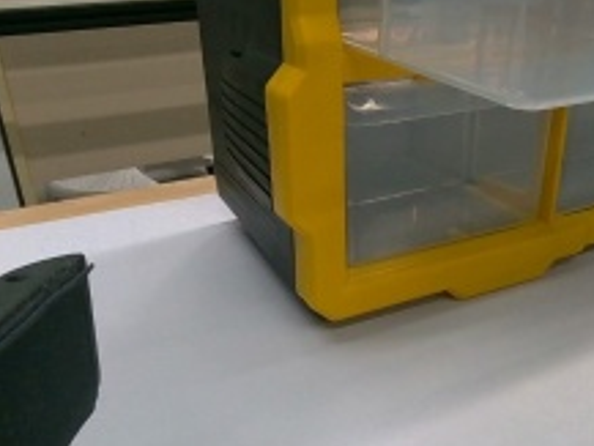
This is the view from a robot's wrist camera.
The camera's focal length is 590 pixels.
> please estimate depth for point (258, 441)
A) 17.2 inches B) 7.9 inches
B
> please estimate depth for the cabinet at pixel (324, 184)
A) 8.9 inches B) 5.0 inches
A
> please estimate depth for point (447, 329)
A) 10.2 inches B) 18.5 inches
A
